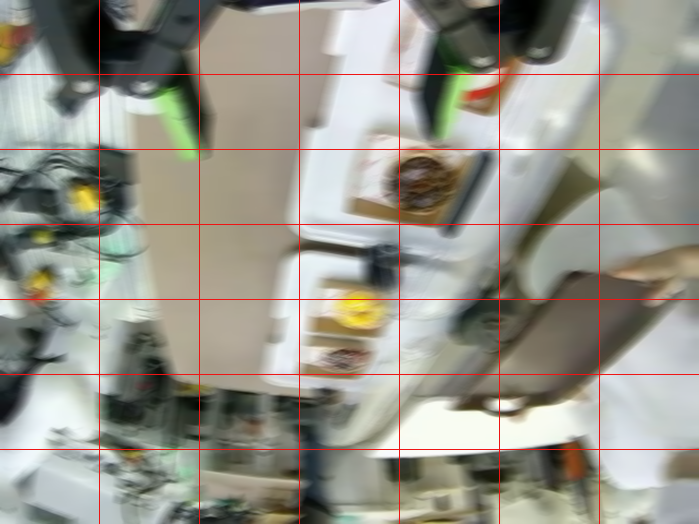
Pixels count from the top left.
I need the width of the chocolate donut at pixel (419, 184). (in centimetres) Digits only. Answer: 8.9
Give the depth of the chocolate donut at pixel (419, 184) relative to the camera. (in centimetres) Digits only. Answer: 52.1
